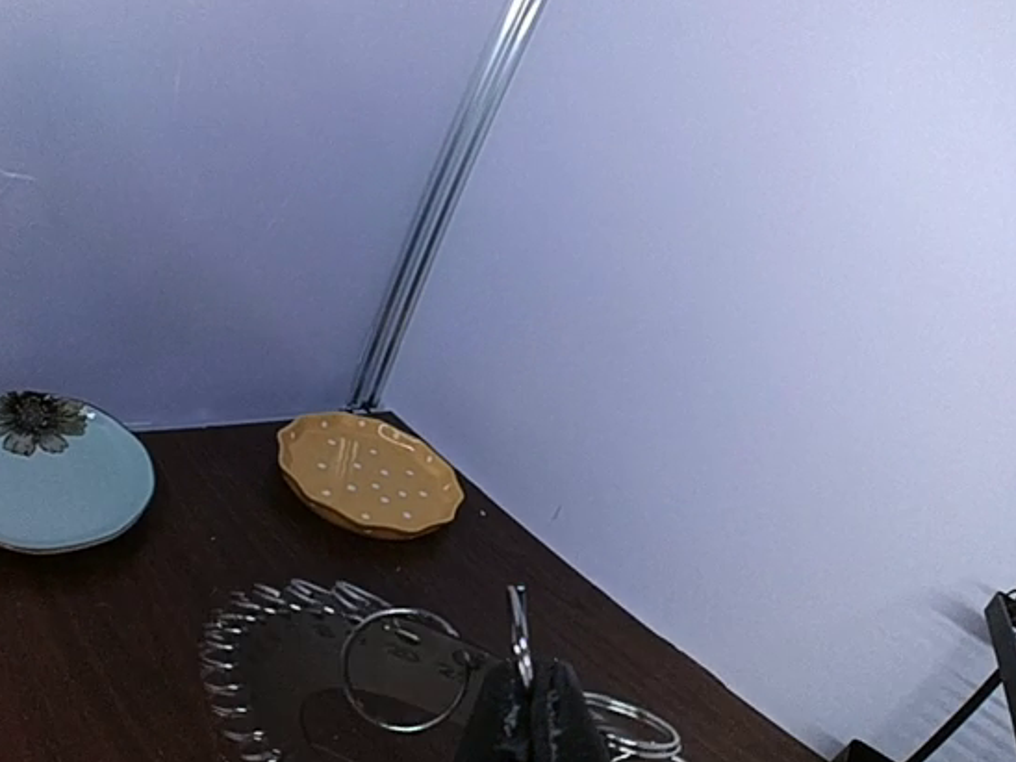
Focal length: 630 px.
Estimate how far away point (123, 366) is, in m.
0.542
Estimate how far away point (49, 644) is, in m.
0.283
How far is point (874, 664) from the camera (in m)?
0.461
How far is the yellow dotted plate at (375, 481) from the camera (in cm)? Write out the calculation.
True span ≈ 19.2 cm
Edges: (279, 432), (451, 518)
Span in pixels = √((451 − 279)² + (518 − 432)²) = 192 px
Distance = focal length × true span ÷ span in pixels = 630 × 19.2 ÷ 192 = 63.0 cm
